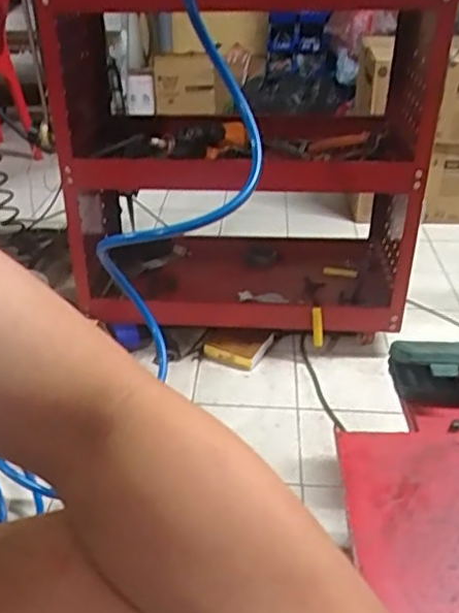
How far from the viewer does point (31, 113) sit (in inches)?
89.97

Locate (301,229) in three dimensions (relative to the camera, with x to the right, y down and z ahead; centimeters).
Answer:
(21.2, -22.5, 195.1)

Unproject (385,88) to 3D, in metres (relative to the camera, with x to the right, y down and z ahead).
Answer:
(0.341, -0.478, 1.486)

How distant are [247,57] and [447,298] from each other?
1.293m

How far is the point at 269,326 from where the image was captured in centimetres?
131.8

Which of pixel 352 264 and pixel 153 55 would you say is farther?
pixel 153 55

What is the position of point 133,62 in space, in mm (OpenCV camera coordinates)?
(-354, -893, 2438)

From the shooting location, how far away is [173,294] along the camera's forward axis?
1.460 meters

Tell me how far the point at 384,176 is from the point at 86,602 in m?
0.971

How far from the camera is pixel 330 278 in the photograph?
1.435 m

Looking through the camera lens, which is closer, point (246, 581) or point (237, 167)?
point (246, 581)

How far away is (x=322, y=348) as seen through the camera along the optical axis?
4.539ft

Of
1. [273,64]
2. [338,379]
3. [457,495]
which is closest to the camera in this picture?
[457,495]

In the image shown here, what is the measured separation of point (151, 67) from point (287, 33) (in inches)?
20.65

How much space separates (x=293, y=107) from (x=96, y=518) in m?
1.907

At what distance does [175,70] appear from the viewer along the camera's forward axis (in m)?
2.360

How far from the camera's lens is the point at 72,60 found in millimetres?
1288

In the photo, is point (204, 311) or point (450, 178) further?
point (450, 178)

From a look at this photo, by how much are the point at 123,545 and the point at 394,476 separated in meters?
0.611

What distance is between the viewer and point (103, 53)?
1299mm

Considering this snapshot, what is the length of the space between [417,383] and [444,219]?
0.988 m

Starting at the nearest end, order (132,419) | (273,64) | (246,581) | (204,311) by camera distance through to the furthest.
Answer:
(246,581)
(132,419)
(204,311)
(273,64)

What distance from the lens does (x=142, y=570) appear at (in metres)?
0.261
